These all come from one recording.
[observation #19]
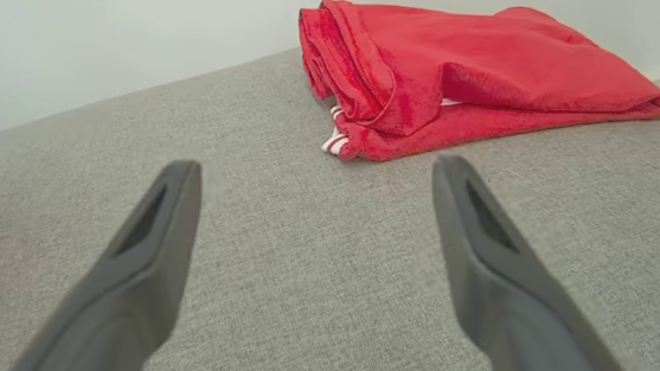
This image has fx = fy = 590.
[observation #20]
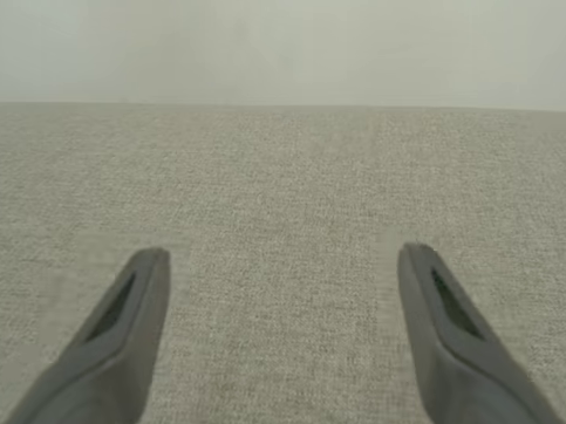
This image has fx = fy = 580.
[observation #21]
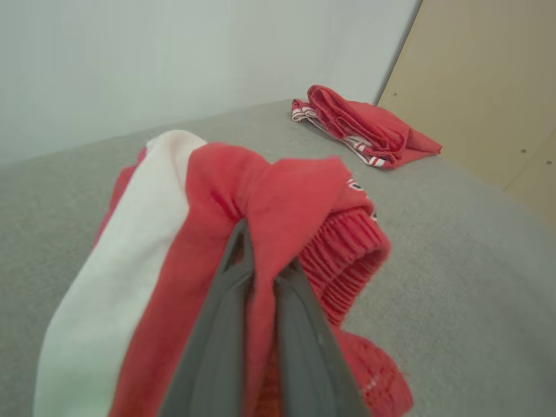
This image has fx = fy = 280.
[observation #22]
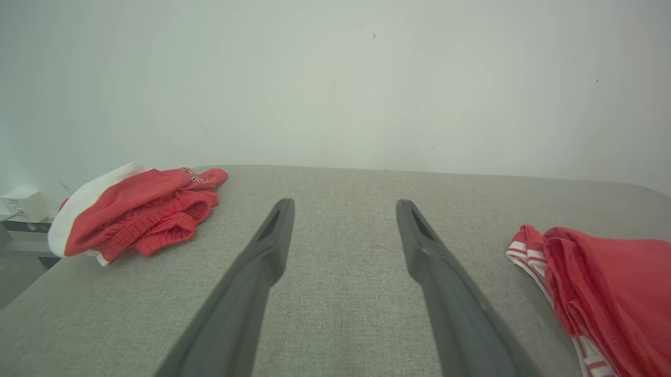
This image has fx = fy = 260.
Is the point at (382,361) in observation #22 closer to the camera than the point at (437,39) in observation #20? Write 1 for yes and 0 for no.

1

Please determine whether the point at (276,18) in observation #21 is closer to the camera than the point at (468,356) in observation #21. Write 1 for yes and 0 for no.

0

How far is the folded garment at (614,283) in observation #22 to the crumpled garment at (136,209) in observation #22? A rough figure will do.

around 458 millimetres

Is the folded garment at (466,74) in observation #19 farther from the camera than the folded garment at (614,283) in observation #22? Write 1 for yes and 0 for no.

1

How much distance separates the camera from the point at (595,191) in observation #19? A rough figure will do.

around 292 millimetres

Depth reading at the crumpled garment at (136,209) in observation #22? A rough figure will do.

around 268 millimetres

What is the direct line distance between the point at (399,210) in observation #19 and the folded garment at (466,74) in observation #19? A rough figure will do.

around 96 millimetres

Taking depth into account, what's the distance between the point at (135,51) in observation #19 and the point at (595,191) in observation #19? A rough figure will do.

around 516 millimetres

